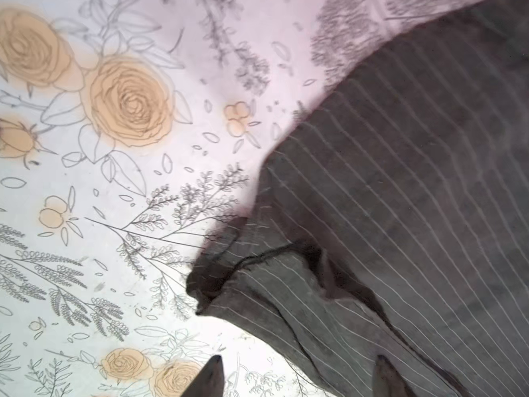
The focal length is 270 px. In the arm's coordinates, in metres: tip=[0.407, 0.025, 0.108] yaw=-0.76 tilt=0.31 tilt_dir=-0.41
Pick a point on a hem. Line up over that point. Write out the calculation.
Hem: pixel (243, 264)
Spot straight below the gripper: (263, 263)
Error right in the image ≈ -0.011 m
Error up in the image ≈ -0.002 m
Image right, in the arm's axes = (cos(yaw), sin(yaw)) = (cos(-0.76), sin(-0.76)) = (0.725, -0.689)
Image up, in the arm's axes = (-sin(yaw), cos(yaw)) = (0.689, 0.725)
Move = error right * image right + error up * image up = -0.011 * (0.725, -0.689) + (-0.002) * (0.689, 0.725) = (-0.009, 0.006) m
Goal = tip + move = (0.407, 0.025) + (-0.009, 0.006) = (0.398, 0.031) m
Length of the move = sqrt((-0.009)^2 + 0.006^2) = 0.011 m
Lined up already (within 0.02 m)? 0.011 < 0.02, so yes
